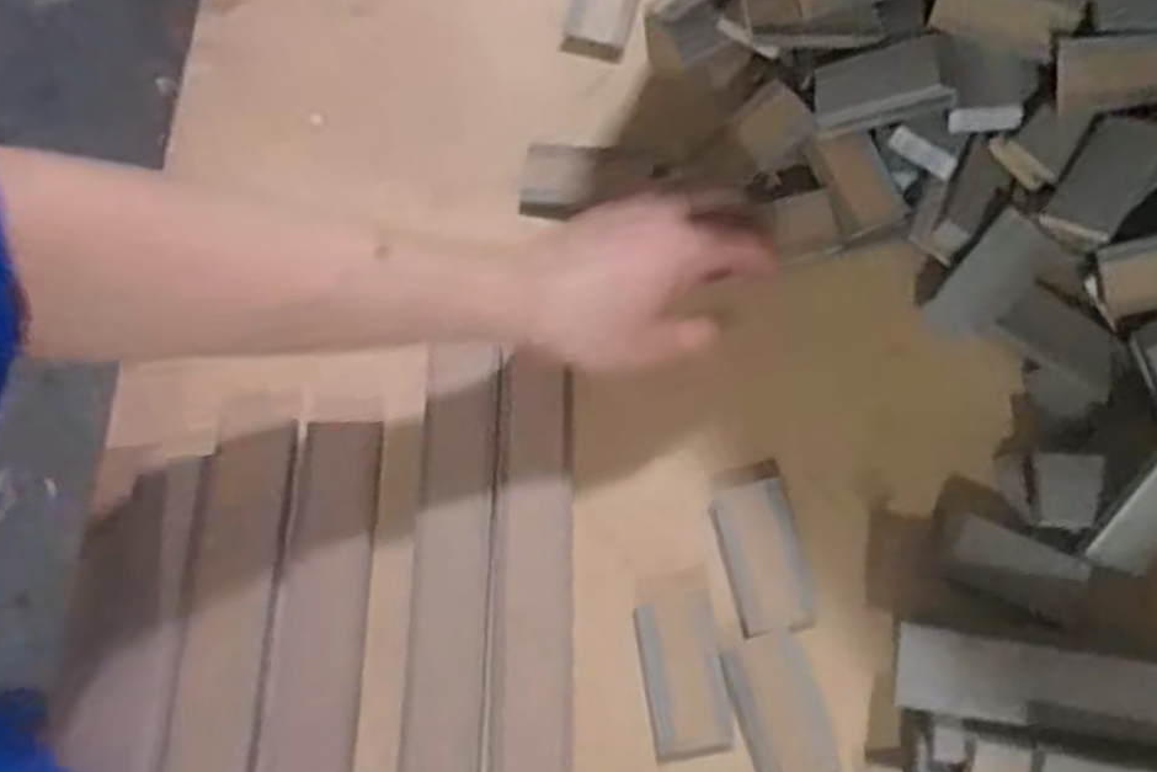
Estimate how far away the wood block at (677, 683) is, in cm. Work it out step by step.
Opposite edges: (667, 584), (699, 758)
Real size ≈ 9.4 cm
Size in pixels = √((699 - 667)² + (758 - 584)²) = 177 px
Focal length ≈ 930 px
Distance = focal length × real size / size in pixels = 930 × 9.4 / 177 = 49.4 cm
